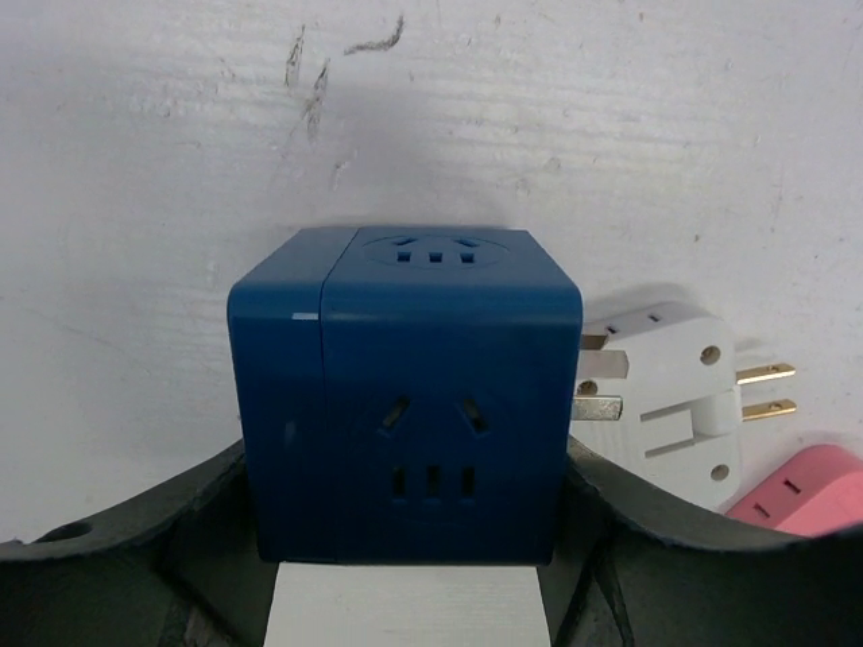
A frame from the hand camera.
Input: The white plug is on the left or the right of the end effector?
Output: Right!
Input: Would the gripper have to move left or right to meet the pink adapter?
Output: That's right.
